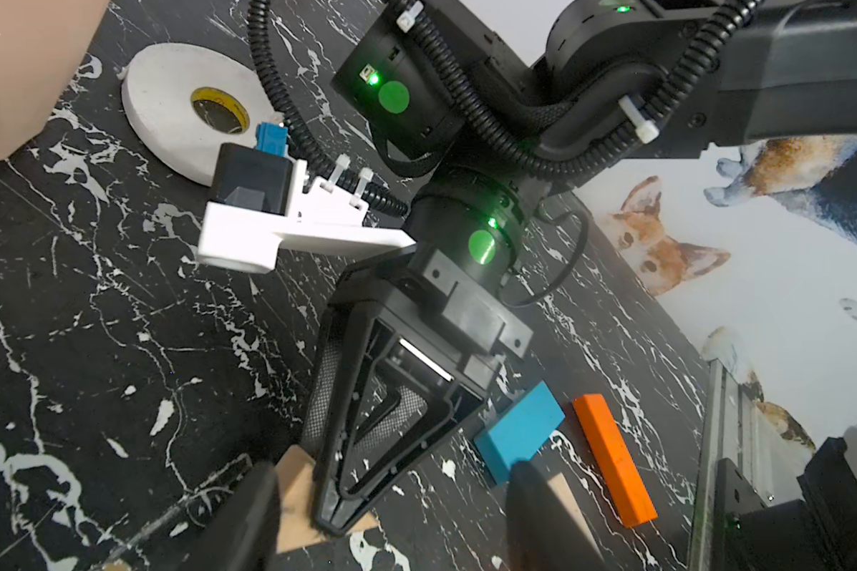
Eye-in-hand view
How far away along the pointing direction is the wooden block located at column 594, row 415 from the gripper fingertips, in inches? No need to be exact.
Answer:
8 in or so.
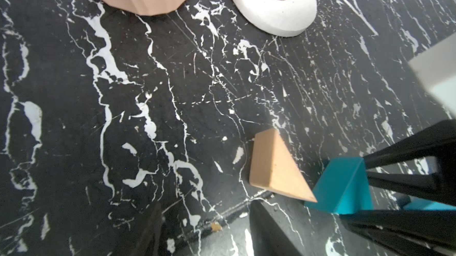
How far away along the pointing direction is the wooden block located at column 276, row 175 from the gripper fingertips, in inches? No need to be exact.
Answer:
1 in or so.
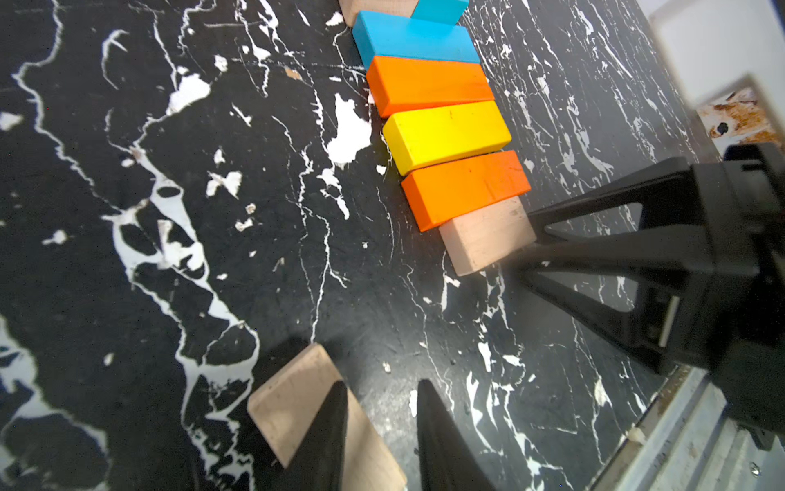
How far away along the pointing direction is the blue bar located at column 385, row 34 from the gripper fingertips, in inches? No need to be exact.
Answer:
5 in or so.
